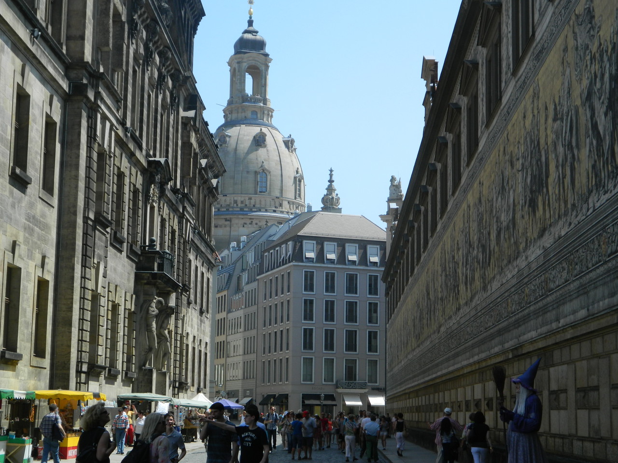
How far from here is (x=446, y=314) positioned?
3472cm

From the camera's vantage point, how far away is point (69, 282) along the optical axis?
3191 cm

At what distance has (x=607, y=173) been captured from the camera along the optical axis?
534 inches

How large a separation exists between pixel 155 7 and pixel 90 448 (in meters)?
35.1

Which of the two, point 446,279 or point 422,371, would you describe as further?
point 422,371

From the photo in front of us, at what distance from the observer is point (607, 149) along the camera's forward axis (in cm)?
1359

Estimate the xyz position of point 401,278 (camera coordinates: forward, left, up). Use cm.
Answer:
(6444, -583, -292)

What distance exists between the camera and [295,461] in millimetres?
38625

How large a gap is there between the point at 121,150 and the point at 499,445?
21.5 metres

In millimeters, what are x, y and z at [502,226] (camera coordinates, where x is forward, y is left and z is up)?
(22031, -4157, 98)

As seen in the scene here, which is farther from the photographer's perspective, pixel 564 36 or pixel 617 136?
pixel 564 36

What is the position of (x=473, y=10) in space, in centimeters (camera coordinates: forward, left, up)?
(2831, -453, 609)

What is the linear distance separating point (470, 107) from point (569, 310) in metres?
14.7

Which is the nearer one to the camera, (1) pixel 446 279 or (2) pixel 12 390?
(2) pixel 12 390

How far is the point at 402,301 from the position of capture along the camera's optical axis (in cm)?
6194

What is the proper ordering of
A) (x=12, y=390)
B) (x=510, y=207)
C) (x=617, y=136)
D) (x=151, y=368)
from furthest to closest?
(x=151, y=368) > (x=12, y=390) > (x=510, y=207) > (x=617, y=136)

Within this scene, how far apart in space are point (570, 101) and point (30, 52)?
1690cm

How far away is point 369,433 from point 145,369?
38.4 ft

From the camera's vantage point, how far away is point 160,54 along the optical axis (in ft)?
158

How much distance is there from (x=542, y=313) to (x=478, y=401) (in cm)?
1007

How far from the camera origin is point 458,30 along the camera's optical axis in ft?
98.7

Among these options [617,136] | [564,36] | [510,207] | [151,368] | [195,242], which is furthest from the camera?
[195,242]

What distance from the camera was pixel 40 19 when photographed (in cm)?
2917
